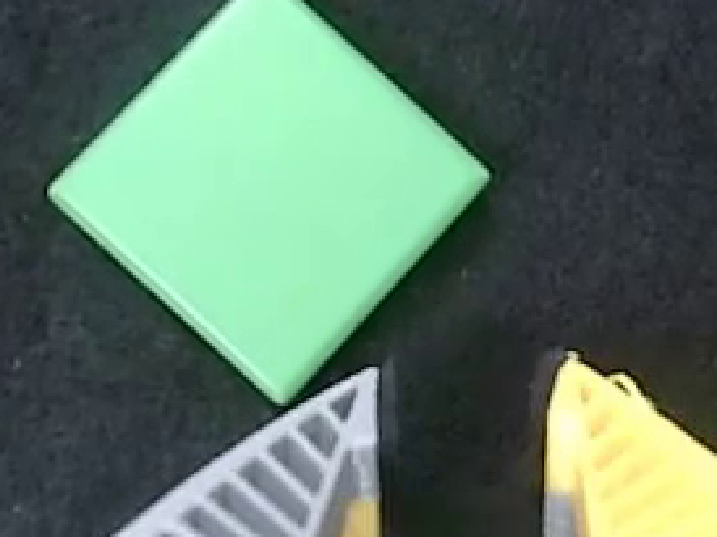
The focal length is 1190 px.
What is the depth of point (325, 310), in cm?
13.0
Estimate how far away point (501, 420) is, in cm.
14.2
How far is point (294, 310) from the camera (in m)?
0.13
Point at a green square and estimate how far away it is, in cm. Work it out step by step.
Pixel: (268, 187)
Edges: (153, 79), (388, 293)
Span in pixels = √((388 − 153)² + (293 − 79)²) = 318 px
Actual span ≈ 3.5 cm
Depth = focal length × actual span ÷ span in pixels = 1190 × 3.5 ÷ 318 = 13.1 cm
